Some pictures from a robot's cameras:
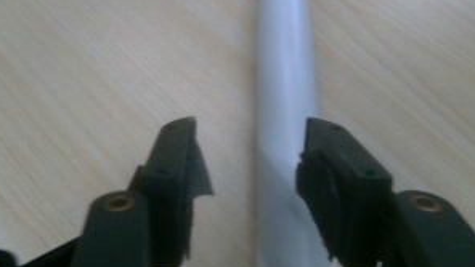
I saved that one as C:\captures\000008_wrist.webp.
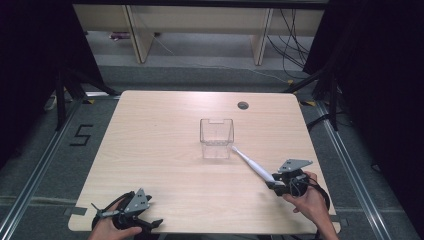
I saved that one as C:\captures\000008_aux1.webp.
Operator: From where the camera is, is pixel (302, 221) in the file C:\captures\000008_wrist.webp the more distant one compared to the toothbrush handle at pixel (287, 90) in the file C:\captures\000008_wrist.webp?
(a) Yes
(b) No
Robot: (b) No
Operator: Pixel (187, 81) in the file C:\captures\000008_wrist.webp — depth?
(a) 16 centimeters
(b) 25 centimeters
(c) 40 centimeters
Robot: (a) 16 centimeters
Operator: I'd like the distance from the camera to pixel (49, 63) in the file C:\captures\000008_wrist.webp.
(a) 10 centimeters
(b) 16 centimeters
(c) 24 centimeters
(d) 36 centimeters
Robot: (b) 16 centimeters
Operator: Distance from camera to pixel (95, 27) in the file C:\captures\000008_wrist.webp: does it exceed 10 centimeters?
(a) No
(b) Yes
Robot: (b) Yes
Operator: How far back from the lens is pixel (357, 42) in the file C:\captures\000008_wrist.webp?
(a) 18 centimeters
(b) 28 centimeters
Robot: (a) 18 centimeters
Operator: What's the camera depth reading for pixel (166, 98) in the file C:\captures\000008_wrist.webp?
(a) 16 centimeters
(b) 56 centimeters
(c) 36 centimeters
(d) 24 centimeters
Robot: (a) 16 centimeters
